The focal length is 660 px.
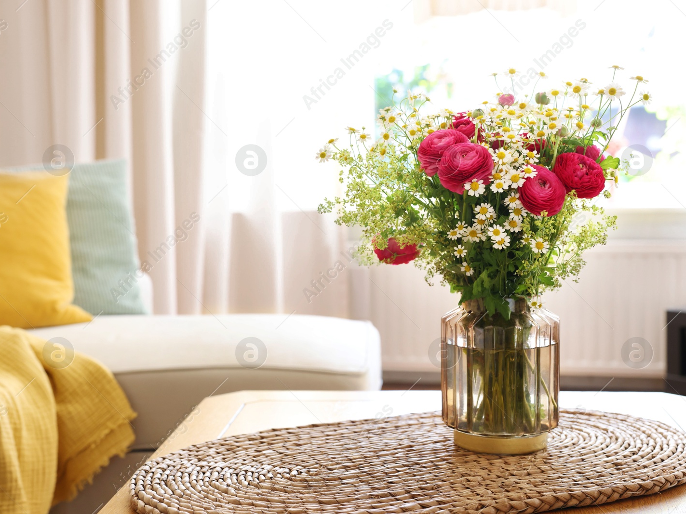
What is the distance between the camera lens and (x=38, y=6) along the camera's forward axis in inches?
112

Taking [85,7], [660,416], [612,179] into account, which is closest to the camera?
[612,179]

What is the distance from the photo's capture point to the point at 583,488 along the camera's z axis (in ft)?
2.30

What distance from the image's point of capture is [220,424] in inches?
40.0

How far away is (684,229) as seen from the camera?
2751mm

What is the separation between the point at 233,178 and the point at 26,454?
71.0 inches

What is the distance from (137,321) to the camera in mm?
1769

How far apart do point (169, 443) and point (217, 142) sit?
207 cm

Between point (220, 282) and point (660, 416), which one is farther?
point (220, 282)

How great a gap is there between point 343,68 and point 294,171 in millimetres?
470

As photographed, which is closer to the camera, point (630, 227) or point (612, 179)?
point (612, 179)

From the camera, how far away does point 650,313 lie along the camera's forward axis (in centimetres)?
270

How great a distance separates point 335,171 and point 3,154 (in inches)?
58.1

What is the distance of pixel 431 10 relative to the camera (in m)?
2.74

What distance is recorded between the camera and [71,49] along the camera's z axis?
107 inches

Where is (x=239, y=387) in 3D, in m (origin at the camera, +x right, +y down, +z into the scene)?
(-0.23, 0.29, 1.48)

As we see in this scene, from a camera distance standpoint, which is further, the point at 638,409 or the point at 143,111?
the point at 143,111

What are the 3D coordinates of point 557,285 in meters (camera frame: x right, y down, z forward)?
(0.25, 0.03, 0.78)

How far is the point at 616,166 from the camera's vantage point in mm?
750

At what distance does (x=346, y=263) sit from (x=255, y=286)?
0.41 meters

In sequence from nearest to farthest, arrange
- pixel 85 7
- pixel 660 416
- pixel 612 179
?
pixel 612 179
pixel 660 416
pixel 85 7

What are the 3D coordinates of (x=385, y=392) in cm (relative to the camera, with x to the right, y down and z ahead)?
(8, 24, 119)

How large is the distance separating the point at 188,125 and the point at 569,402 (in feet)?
7.00
